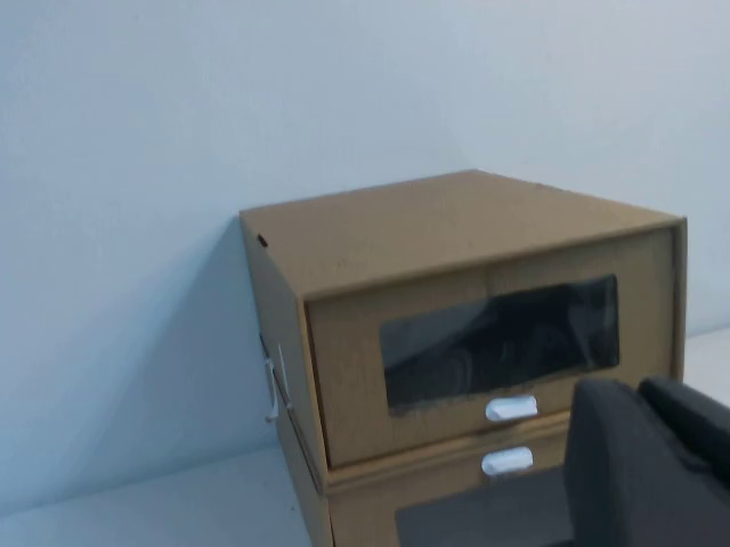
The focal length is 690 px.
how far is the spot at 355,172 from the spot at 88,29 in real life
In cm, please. 22.8
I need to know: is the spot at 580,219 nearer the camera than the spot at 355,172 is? Yes
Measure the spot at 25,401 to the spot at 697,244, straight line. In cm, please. 63.3
